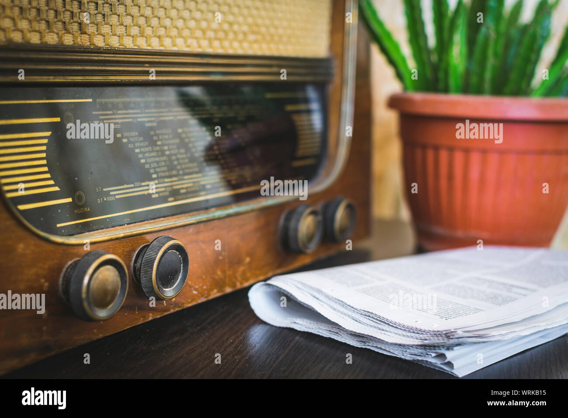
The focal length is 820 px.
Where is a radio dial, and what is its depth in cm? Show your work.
Pixel: (95, 285)
Edges: (81, 318), (109, 253)
Span in the image = √((109 - 81)² + (318 - 253)²) = 71 px
Physical span ≈ 4.0 cm
Distance = focal length · physical span / span in the image = 820 · 4.0 / 71 = 46.2 cm
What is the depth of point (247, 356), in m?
0.49
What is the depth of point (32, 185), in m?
0.47
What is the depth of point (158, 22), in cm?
51.5
